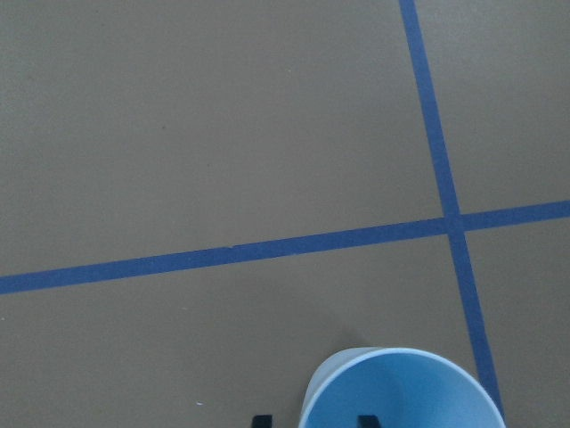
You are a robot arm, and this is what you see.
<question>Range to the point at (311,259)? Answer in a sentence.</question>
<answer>The camera sees the point at (311,259) at a depth of 0.239 m.</answer>
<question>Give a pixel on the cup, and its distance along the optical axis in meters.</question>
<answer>(401,392), 0.222 m</answer>
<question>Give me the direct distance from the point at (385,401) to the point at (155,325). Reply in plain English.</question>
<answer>Straight-line distance, the point at (385,401) to the point at (155,325): 0.133 m.</answer>
